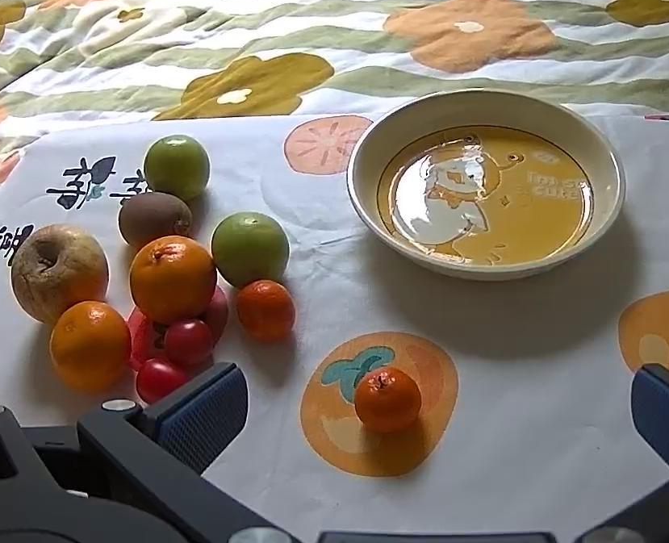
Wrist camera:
How far back from the lens is the spot at (635, 102), in mm?
approx. 773 mm
Is the lone mandarin at (388, 398) nearer than 700 mm to the camera or not? Yes or no?
yes
What is the distance between the camera and the spot at (379, 470), in mm?
approx. 324 mm
Which of these is closer to the viewer: the spot at (233, 79) or the spot at (10, 173)?
the spot at (10, 173)
How far is the spot at (194, 368) from where the picture was taken, in mm?
approx. 374 mm
Which has more distance from the camera: the spot at (209, 130) or the spot at (504, 315)?
the spot at (209, 130)
How far does the spot at (504, 315) sit from the lone mandarin at (388, 398), in mm?
approx. 106 mm
